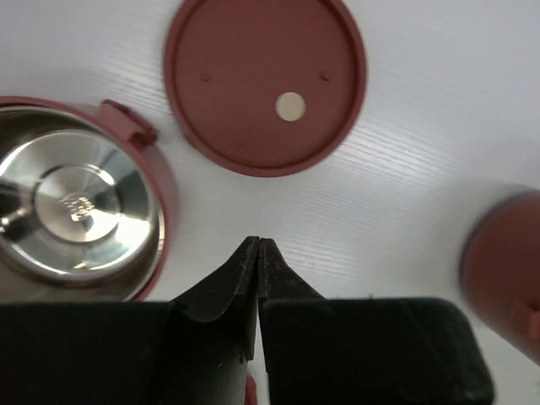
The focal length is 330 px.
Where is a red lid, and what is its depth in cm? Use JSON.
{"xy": [265, 76], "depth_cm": 23.9}
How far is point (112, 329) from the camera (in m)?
0.03
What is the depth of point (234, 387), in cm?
7.4
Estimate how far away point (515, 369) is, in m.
0.36
